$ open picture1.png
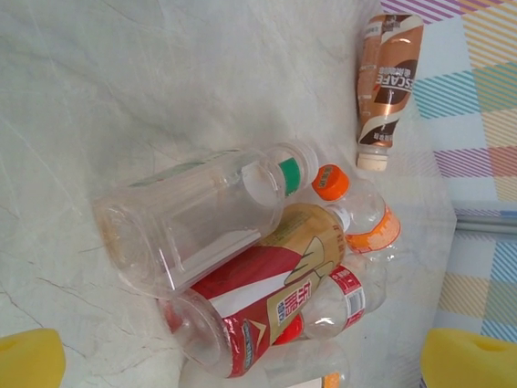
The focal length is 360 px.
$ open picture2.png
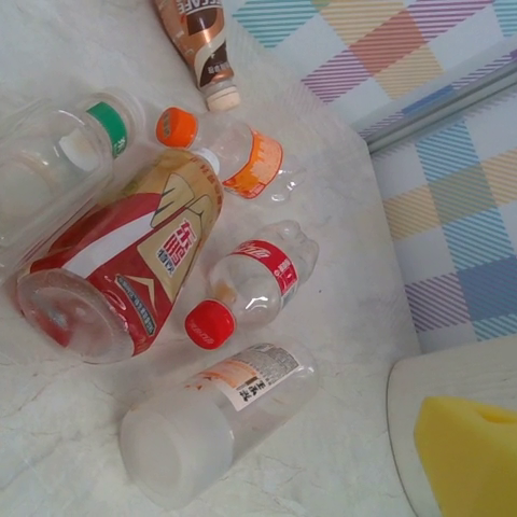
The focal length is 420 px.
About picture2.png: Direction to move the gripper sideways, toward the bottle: right.
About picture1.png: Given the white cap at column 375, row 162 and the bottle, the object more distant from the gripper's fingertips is the white cap.
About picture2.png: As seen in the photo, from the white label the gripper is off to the left.
